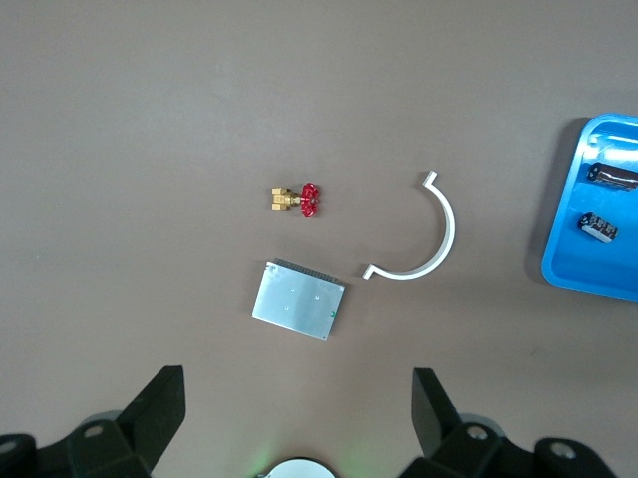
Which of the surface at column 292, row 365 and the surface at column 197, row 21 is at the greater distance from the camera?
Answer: The surface at column 292, row 365
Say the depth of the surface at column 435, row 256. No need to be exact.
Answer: 614 millimeters
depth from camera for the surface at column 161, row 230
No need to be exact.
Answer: 659 millimeters
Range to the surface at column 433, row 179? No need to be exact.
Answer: 588 millimeters
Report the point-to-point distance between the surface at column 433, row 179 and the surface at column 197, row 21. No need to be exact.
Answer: 437 millimeters
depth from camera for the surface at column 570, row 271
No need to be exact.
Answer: 621 millimeters
